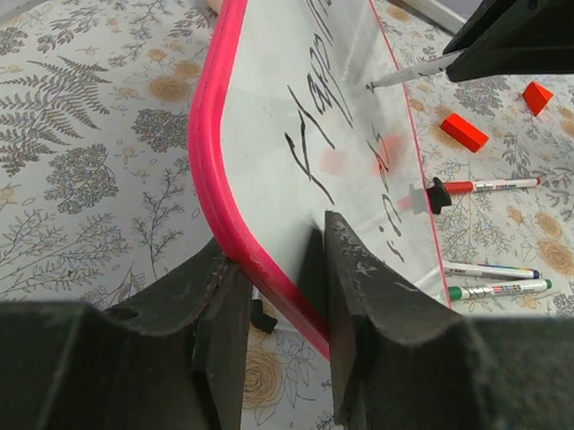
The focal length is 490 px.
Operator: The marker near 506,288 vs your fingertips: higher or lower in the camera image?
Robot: lower
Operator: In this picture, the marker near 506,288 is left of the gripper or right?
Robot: right
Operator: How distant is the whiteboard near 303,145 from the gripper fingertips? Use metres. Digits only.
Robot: 0.027
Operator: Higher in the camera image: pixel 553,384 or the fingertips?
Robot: the fingertips
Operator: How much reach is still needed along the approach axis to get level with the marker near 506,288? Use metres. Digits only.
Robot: 0.102
